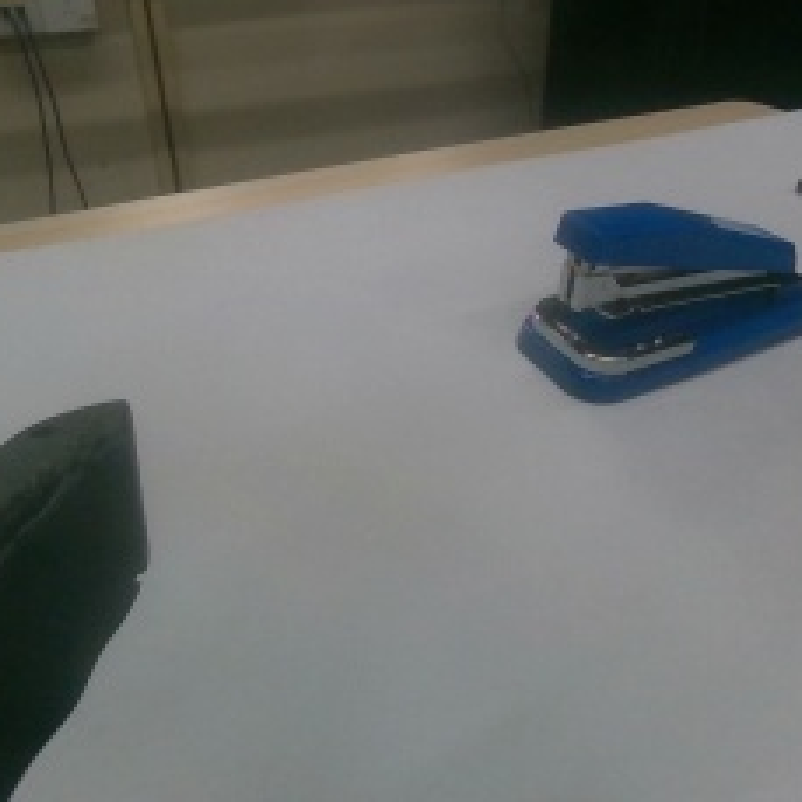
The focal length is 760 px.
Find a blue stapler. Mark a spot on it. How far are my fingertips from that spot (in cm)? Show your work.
Where the fingertips would meet: at (478, 432), depth ≈ 11.4 cm
Blue stapler: at (684, 292), depth ≈ 29.9 cm
Ahead = object depth - fingertip depth = 29.9 - 11.4 = 18.5 cm
Right of the fingertips ≈ 9.7 cm
Down from the fingertips ≈ -4.3 cm
Straight-line distance = √(ahead² + right² + down²) = √(18.5² + 9.7² + (-4.3)²) = 21.3 cm
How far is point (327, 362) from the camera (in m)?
0.303
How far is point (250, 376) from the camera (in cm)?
29.5
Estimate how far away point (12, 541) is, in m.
0.067
